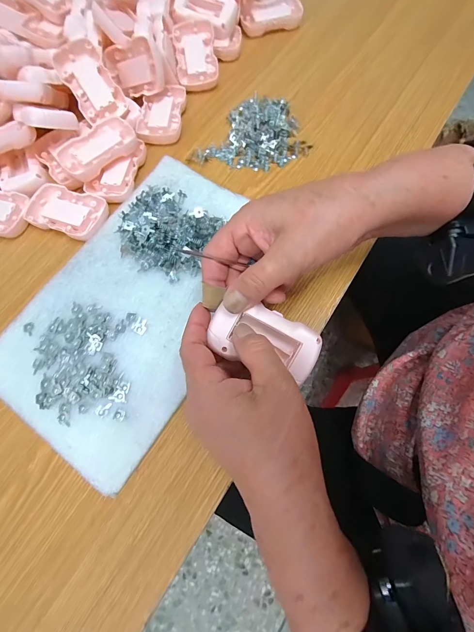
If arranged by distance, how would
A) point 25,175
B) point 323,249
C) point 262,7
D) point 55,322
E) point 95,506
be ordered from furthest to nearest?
point 262,7 > point 25,175 > point 55,322 > point 95,506 > point 323,249

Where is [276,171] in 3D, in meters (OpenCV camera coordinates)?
(0.048, -0.172, 0.354)

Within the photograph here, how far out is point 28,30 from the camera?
391 millimetres

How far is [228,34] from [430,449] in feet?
1.844

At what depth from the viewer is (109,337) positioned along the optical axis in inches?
11.13

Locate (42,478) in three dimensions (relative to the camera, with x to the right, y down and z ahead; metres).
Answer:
(-0.171, 0.143, 0.261)

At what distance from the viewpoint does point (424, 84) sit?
0.398 meters

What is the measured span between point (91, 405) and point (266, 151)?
33.3 centimetres

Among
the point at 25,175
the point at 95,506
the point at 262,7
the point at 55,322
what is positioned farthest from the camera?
the point at 262,7

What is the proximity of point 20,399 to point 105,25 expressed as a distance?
439 millimetres

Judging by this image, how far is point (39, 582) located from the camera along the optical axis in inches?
9.17

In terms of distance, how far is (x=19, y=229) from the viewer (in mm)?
338

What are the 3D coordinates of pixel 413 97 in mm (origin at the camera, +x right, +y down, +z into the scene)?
(230, -285, 388)

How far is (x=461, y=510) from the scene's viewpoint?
19.8cm

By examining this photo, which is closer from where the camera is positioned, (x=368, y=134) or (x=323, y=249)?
(x=323, y=249)

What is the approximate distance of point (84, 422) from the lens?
0.258 m

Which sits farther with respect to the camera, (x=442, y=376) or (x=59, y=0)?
(x=59, y=0)

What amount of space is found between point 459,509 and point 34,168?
0.525m

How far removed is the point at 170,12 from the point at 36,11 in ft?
0.587

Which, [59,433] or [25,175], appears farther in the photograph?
[25,175]

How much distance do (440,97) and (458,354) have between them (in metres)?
0.344

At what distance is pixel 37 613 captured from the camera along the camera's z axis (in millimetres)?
226

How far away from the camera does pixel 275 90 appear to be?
1.348 ft
